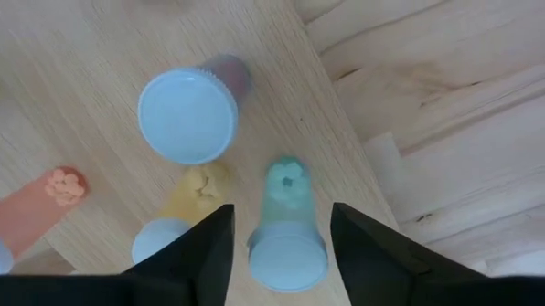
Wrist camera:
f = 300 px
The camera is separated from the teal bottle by ten centimetres.
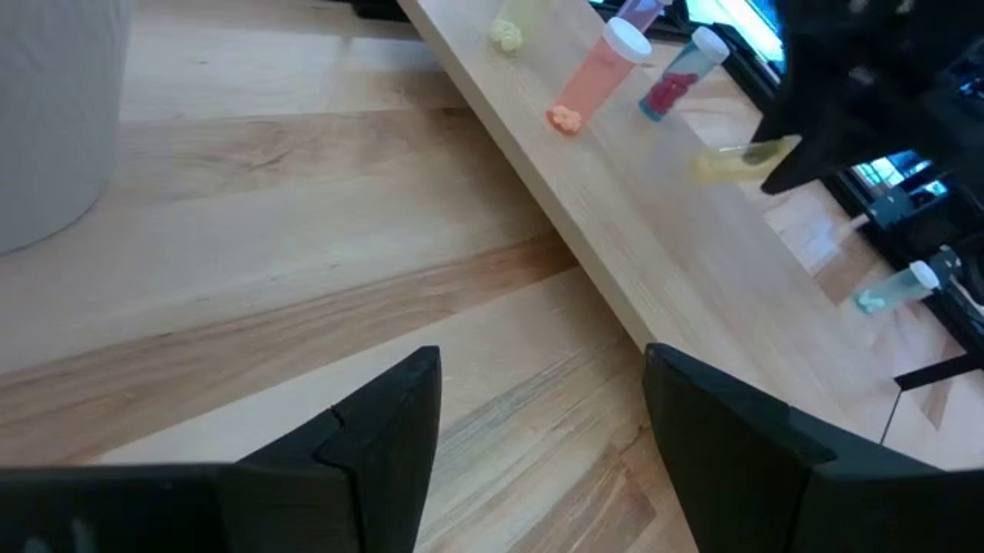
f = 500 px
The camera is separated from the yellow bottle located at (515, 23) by thirty-one centimetres.
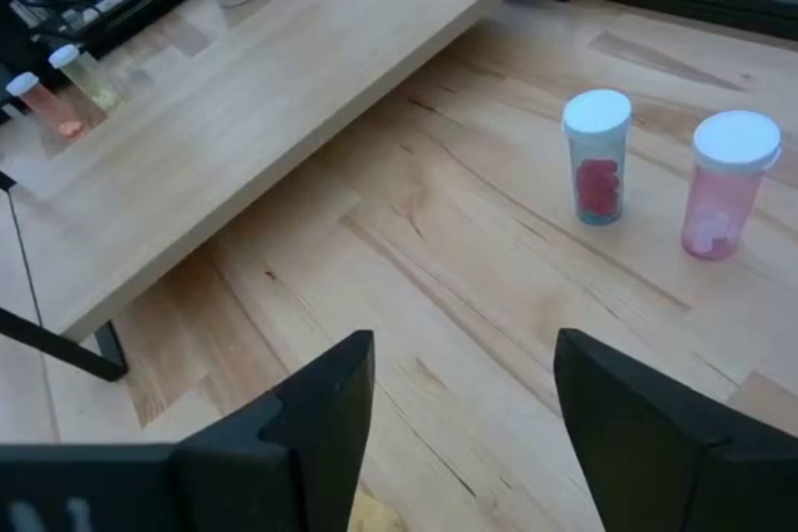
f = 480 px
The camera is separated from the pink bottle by seventeen centimetres.
